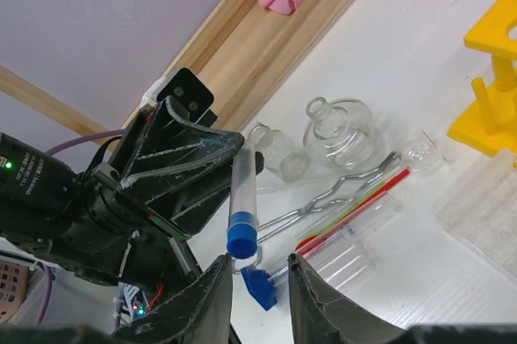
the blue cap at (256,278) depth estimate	36.6 cm.
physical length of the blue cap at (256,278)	4.6 cm.
